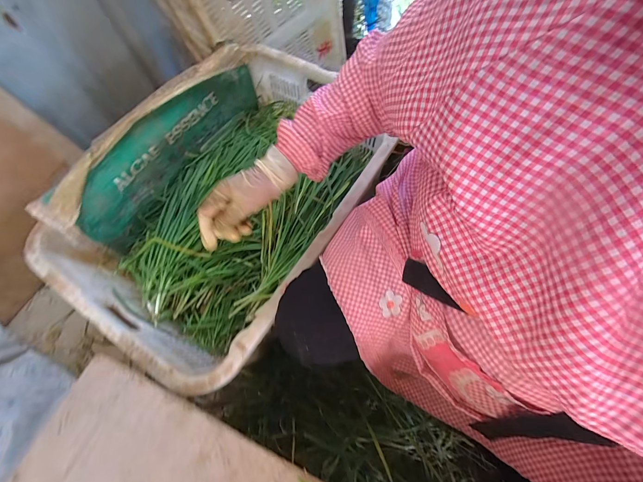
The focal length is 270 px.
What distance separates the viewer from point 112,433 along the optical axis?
0.343m

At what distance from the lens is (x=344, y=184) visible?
621 mm

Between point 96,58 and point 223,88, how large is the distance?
1.769 ft

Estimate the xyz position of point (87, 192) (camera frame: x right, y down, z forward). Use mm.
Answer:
(-451, -94, 521)

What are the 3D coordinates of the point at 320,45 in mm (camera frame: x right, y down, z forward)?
(-3, -600, 829)

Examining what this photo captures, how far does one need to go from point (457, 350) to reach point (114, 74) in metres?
1.216

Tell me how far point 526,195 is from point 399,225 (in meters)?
0.213

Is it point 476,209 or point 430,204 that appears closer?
point 476,209

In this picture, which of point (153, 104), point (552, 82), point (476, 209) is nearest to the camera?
point (552, 82)

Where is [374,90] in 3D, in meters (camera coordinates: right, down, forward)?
(0.061, -0.174, 0.312)

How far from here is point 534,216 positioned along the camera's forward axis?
0.547ft

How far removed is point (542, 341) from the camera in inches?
6.76

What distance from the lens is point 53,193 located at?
1.561ft

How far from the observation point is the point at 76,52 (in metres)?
0.801

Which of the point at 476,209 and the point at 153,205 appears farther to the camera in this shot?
the point at 153,205

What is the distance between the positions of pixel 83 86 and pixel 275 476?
3.731 ft

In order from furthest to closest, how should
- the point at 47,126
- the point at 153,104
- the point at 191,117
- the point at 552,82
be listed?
the point at 47,126
the point at 191,117
the point at 153,104
the point at 552,82

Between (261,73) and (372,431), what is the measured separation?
2.758 feet

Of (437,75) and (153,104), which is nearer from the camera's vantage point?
(437,75)

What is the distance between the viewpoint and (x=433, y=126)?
0.608 feet

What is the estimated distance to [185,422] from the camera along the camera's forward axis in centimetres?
34.6

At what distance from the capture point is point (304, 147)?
34.9 centimetres

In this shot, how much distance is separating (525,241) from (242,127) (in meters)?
0.739
